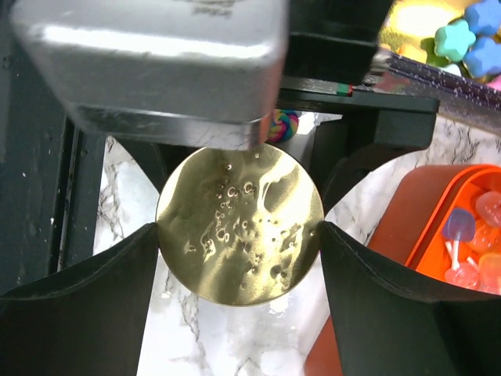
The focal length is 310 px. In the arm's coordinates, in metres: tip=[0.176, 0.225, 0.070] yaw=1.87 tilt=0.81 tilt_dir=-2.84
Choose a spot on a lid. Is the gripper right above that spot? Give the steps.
Lid: at (239, 223)
Spot straight below the gripper: (240, 230)
Offset right in the picture ~ 0.000 m
Offset up in the picture ~ 0.004 m
Picture right, in the arm's axes = (cos(yaw), sin(yaw)) = (cos(1.87), sin(1.87)) = (-0.295, 0.956)
Picture up, in the arm's axes = (-sin(yaw), cos(yaw)) = (-0.956, -0.295)
Move = offset right * picture right + offset up * picture up = 0.000 * (-0.295, 0.956) + 0.004 * (-0.956, -0.295) = (-0.004, -0.001) m
Target = tip + move = (0.176, 0.225) + (-0.004, -0.001) = (0.172, 0.224) m
Length of the move = sqrt((-0.004)**2 + (-0.001)**2) = 0.004 m
Lined up (within 0.02 m)? 0.004 < 0.02, so yes
